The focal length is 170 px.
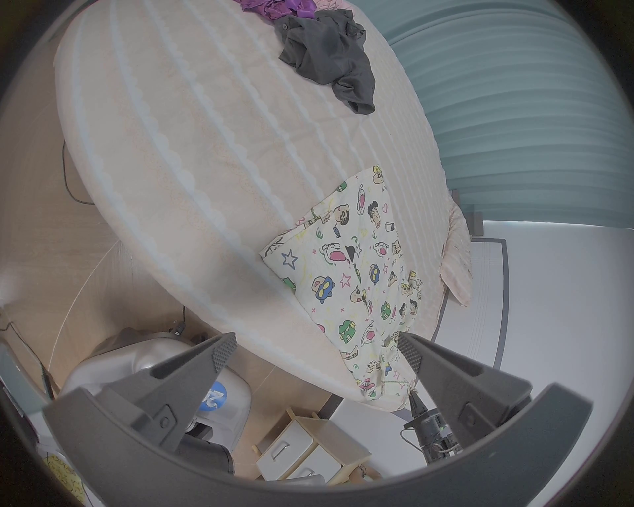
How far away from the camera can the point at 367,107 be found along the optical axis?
1.059ft

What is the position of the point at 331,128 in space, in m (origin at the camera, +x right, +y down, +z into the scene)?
(0.029, -0.244, 0.288)

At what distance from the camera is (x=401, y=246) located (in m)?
0.481

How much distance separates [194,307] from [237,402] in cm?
39.6

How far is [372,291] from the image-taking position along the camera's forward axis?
0.390m

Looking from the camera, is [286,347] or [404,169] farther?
[404,169]

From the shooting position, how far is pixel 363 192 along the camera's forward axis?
34.7cm

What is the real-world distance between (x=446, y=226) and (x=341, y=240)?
99.8 centimetres

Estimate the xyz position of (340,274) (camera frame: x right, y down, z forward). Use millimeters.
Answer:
(43, 36, 296)

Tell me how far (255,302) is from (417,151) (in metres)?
0.825

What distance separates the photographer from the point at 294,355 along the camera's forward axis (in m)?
0.262

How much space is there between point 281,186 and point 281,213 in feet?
0.128

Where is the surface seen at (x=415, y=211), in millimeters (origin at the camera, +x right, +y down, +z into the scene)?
(357, -151, 557)

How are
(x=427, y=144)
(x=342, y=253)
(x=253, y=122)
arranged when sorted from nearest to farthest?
(x=253, y=122), (x=342, y=253), (x=427, y=144)

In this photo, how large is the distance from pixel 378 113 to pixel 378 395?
847mm

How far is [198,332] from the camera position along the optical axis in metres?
0.506

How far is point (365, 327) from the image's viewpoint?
0.354m

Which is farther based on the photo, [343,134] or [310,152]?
[343,134]

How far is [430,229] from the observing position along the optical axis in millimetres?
691

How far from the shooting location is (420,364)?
6.7cm

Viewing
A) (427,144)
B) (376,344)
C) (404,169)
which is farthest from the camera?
(427,144)

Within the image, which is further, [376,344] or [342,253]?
[376,344]

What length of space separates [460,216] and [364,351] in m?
1.247
